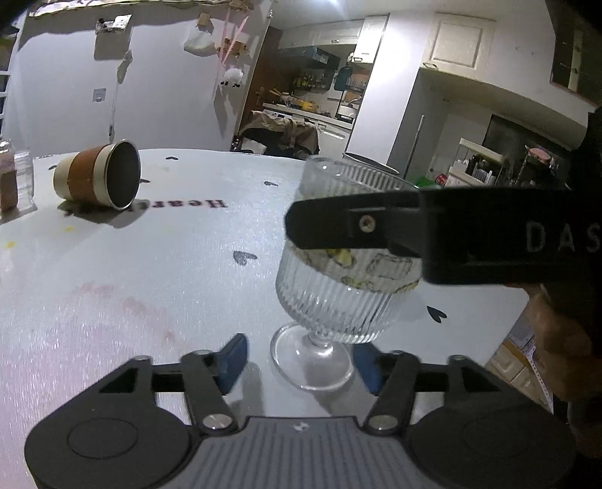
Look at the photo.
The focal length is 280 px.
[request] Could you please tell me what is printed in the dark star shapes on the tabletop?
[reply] The dark shapes are hearts, not stars.
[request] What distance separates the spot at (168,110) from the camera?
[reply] ~938 mm
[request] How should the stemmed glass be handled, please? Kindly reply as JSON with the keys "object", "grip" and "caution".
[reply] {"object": "stemmed glass", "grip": "close gently and evenly around the bowl or stem", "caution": "it may break, so keep it upright and avoid squeezing hard"}
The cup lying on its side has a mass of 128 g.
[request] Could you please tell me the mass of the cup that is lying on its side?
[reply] The cup lying on its side has a mass of 128 g.
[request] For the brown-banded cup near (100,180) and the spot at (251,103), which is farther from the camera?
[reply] the spot at (251,103)
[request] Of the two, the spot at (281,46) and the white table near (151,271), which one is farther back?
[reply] the spot at (281,46)
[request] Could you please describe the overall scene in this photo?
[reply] A black gripper is reaching over a white table decorated with small dark hearts, with a clear ribbed stemmed glass in front of it. A cup lies on its side farther back on the left, near some glass containers at the edge of the view. Behind the table are a pale wall and a kitchen area with white cabinets.
